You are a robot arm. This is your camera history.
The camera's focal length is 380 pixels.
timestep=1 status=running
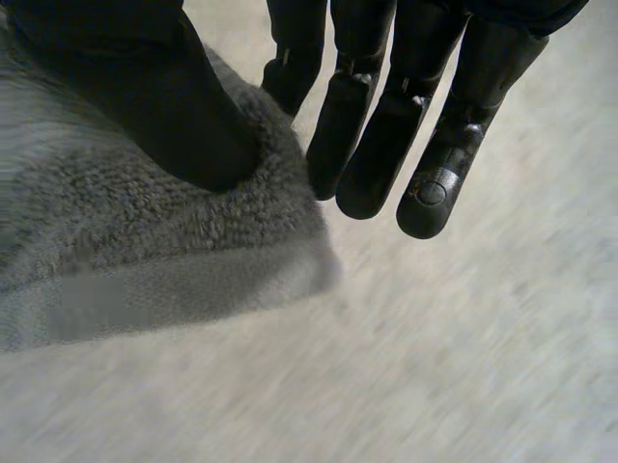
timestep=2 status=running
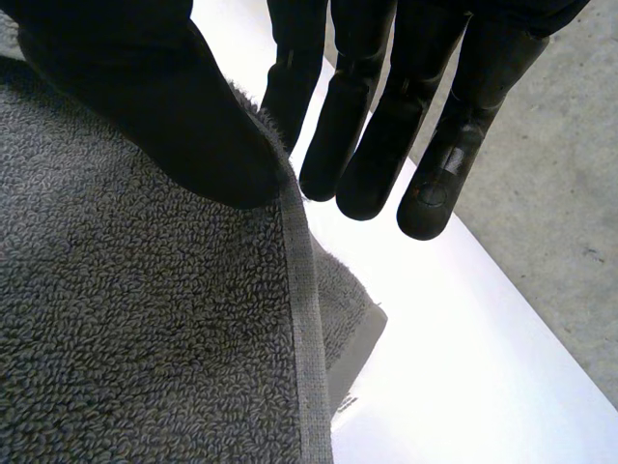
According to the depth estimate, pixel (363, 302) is 25.5 cm from the camera.
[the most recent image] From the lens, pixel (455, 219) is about 57.7 cm away.
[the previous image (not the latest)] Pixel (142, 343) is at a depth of 48.8 cm.
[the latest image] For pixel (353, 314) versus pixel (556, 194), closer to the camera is pixel (353, 314).
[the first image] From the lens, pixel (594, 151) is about 69.9 cm away.
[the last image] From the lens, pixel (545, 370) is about 46.6 cm away.
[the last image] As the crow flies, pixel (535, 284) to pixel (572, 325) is 7.3 cm.
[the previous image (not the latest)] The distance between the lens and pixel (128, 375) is 47.4 cm.
